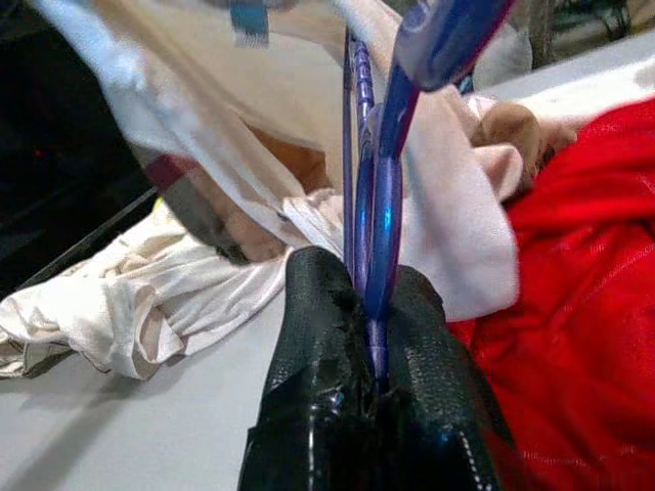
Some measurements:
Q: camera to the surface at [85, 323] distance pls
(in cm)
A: 42.1 cm
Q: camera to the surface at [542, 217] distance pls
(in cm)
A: 21.5 cm
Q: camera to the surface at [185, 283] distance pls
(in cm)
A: 41.5 cm
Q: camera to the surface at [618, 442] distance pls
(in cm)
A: 15.1 cm
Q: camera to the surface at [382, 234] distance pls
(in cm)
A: 6.7 cm
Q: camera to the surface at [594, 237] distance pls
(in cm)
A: 20.1 cm
